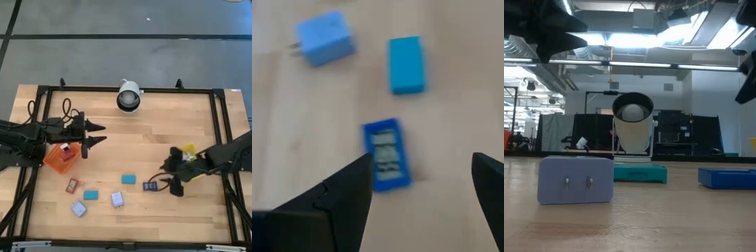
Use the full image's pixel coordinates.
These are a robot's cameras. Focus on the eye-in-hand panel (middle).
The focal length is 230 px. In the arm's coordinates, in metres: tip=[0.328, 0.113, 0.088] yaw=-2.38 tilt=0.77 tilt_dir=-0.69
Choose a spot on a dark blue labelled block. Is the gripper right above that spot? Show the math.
Dark blue labelled block: at (387, 154)
Spot straight below the gripper: (429, 188)
Gap right in the image ~ -0.036 m
Gap up in the image ~ 0.029 m
Image right, in the arm's axes = (cos(yaw), sin(yaw)) = (cos(-2.38), sin(-2.38)) = (-0.724, -0.690)
Image up, in the arm's axes = (-sin(yaw), cos(yaw)) = (0.690, -0.724)
Move = gap right * image right + gap up * image up = -0.036 * (-0.724, -0.690) + 0.029 * (0.690, -0.724) = (0.046, 0.004) m
Target = tip + move = (0.328, 0.113) + (0.046, 0.004) = (0.374, 0.117) m
Length of the move = sqrt(0.046**2 + 0.004**2) = 0.046 m
Lined up (within 0.02 m)? 0.046 >= 0.02, so no
